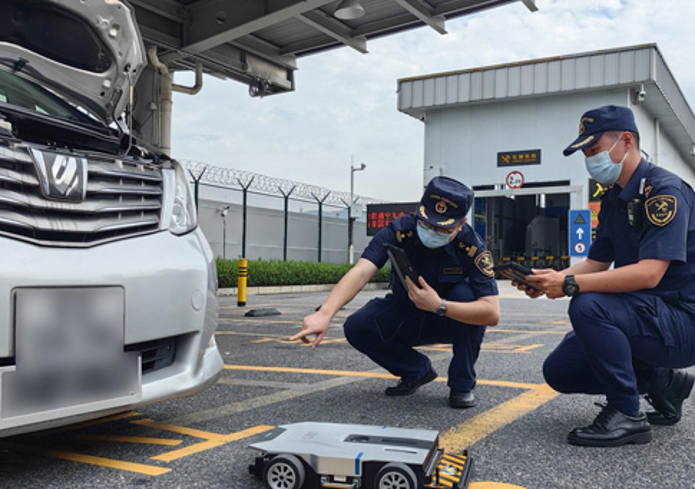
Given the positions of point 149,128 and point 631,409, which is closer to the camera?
point 631,409

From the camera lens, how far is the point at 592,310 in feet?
8.97

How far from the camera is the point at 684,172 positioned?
3910cm

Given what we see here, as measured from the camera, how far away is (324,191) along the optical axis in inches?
884

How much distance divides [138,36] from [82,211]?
5.01 feet

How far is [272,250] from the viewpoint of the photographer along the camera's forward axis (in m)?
20.7

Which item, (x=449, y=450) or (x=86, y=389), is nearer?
(x=86, y=389)

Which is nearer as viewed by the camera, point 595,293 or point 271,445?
point 271,445

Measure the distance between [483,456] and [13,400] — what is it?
1.57m

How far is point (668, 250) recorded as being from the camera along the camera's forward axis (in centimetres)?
266

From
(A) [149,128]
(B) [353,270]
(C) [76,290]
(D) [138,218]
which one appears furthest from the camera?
(A) [149,128]

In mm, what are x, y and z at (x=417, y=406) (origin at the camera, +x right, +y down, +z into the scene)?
(347, 800, 3385)

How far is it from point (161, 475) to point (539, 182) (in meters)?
23.7

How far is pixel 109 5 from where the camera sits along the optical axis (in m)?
3.13

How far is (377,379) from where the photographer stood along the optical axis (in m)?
4.14

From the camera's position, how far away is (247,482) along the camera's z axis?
7.13 feet

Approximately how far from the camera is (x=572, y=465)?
241 cm

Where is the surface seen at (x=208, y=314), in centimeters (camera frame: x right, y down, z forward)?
(-53, 27, 260)

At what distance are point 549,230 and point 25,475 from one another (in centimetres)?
3123

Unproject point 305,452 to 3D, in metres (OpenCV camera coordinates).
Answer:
(-0.13, 0.63, 2.07)

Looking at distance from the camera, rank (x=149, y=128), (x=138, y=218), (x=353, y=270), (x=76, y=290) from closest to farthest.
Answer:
(x=76, y=290) → (x=138, y=218) → (x=353, y=270) → (x=149, y=128)

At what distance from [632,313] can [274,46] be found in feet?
32.7

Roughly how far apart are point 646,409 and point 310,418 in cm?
174
